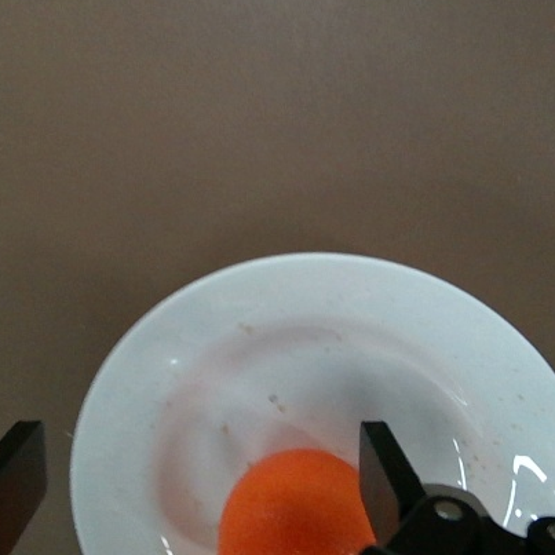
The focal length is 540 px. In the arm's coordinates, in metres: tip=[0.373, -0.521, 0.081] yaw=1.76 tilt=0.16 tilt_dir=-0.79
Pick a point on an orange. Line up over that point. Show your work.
Orange: at (295, 506)
Going straight down, the gripper lands at: (236, 340)
Offset right in the picture ≈ 0.027 m
Offset up in the picture ≈ -0.054 m
Picture right, in the arm's axes = (cos(yaw), sin(yaw)) = (cos(1.76), sin(1.76)) = (-0.188, 0.982)
Picture up, in the arm's axes = (-sin(yaw), cos(yaw)) = (-0.982, -0.188)
Move = offset right × picture right + offset up × picture up = 0.027 × (-0.188, 0.982) + (-0.054) × (-0.982, -0.188) = (0.048, 0.037) m
New position = tip + move = (0.373, -0.521) + (0.048, 0.037) = (0.421, -0.484) m
Distance to move = √(0.048² + 0.037²) = 0.061 m
Lined up before moving (within 0.02 m)? 0.061 ≥ 0.02, so no
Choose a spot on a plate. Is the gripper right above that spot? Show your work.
Plate: at (270, 355)
Going straight down, the gripper lands at: (236, 340)
Offset right in the picture ≈ 0.015 m
Offset up in the picture ≈ -0.009 m
Picture right, in the arm's axes = (cos(yaw), sin(yaw)) = (cos(1.76), sin(1.76)) = (-0.188, 0.982)
Picture up, in the arm's axes = (-sin(yaw), cos(yaw)) = (-0.982, -0.188)
Move = offset right × picture right + offset up × picture up = 0.015 × (-0.188, 0.982) + (-0.009) × (-0.982, -0.188) = (0.006, 0.016) m
New position = tip + move = (0.373, -0.521) + (0.006, 0.016) = (0.379, -0.505) m
Distance to move = √(0.006² + 0.016²) = 0.017 m
Lined up (within 0.02 m)? 0.017 < 0.02, so yes
